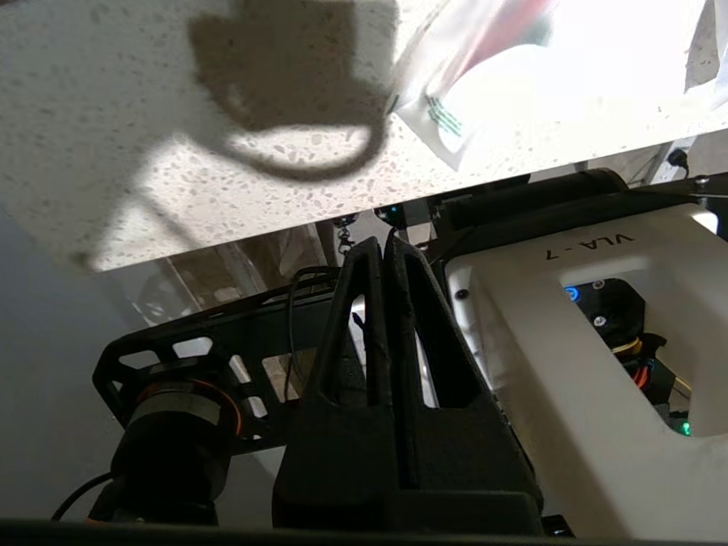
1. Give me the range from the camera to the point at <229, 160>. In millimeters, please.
Approx. 245 millimetres
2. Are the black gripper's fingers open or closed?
closed, or nearly so
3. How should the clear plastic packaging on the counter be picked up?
pinch a loose edge gently
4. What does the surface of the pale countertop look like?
It is pale and speckled with small grey and brown flecks.
